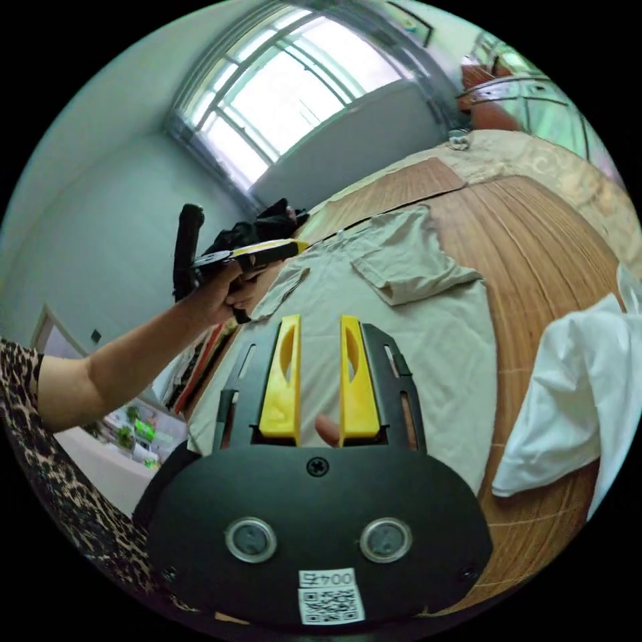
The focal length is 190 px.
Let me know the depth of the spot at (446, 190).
37.6 cm, roughly.

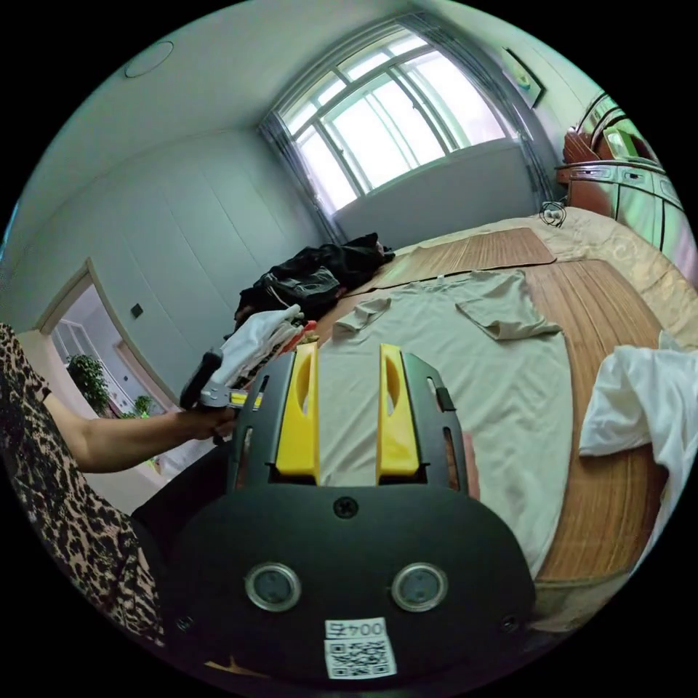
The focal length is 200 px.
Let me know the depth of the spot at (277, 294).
110.3 cm, roughly.

